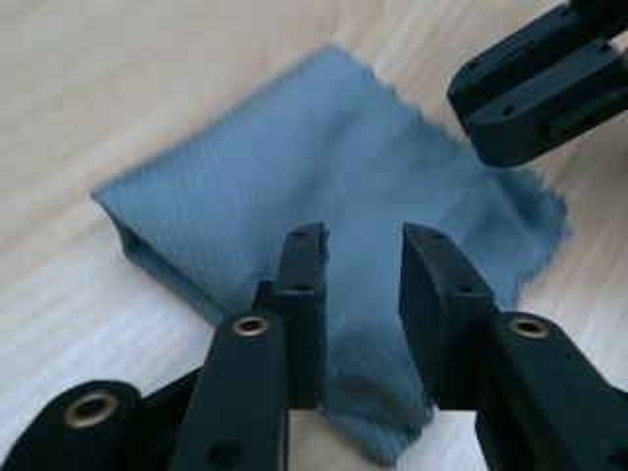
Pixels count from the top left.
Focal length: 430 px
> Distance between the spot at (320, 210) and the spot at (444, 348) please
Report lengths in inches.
3.0
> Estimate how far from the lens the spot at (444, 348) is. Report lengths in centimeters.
7.3
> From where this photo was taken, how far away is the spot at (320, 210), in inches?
5.5
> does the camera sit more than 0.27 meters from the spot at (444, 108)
No.
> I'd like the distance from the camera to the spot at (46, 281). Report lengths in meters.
0.133
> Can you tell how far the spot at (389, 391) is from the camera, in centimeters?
10.1
